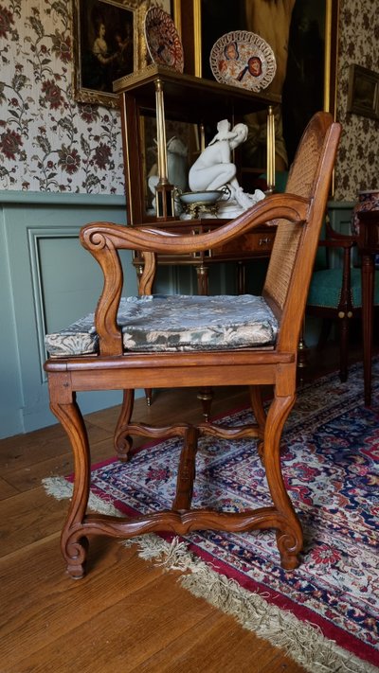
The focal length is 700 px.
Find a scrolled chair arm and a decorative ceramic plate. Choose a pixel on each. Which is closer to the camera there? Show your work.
Scrolled chair arm: at (166, 243), depth: about 139.4 cm
Decorative ceramic plate: at (163, 40), depth: about 235.9 cm
Depths: 139.4 < 235.9
Answer: scrolled chair arm
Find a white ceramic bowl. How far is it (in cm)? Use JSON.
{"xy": [200, 197], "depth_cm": 228.1}
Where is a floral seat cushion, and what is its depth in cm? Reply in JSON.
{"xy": [176, 325], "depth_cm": 145.9}
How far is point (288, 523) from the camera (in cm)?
148.9
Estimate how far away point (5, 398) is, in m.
2.242
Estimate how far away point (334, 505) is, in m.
1.740
